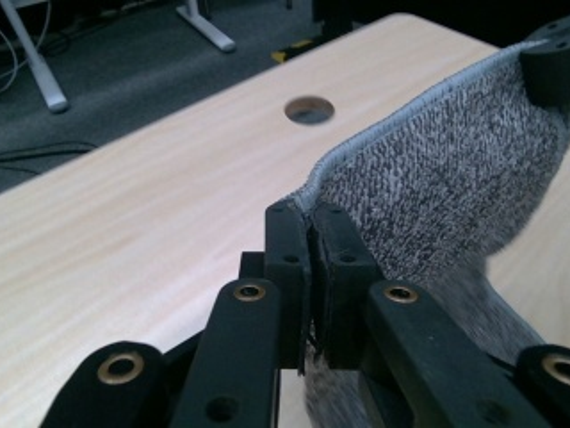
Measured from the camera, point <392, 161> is 12.3 centimeters away.
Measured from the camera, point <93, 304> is 25.1 centimeters away.
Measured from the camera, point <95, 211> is 30.3 centimeters away.
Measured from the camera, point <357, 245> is 8.5 centimeters away.
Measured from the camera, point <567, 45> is 13.2 centimeters away.
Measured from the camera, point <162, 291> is 25.7 centimeters away.
